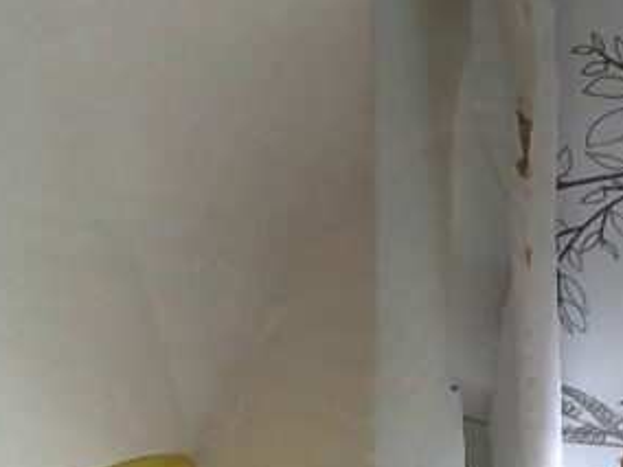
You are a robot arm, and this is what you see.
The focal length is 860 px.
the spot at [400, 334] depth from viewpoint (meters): 0.085
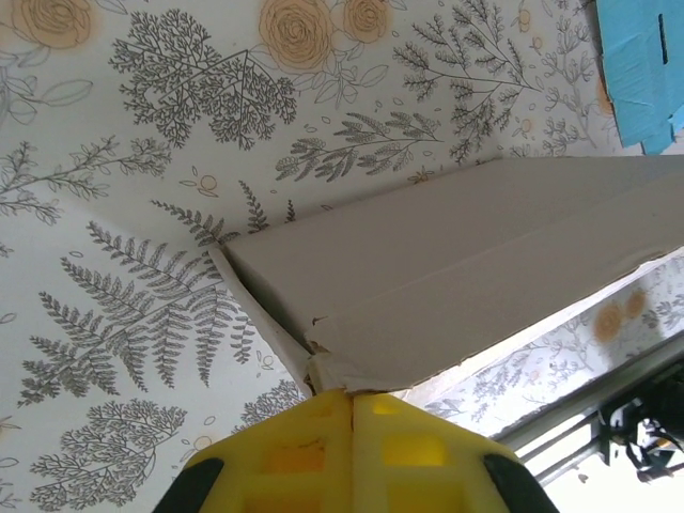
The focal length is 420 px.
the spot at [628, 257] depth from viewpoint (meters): 0.130
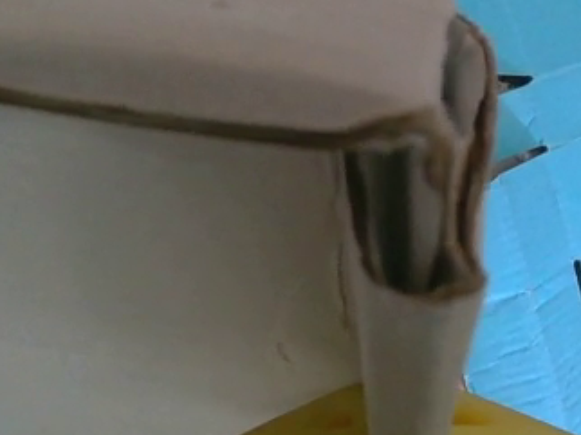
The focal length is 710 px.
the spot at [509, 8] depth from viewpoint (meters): 0.254
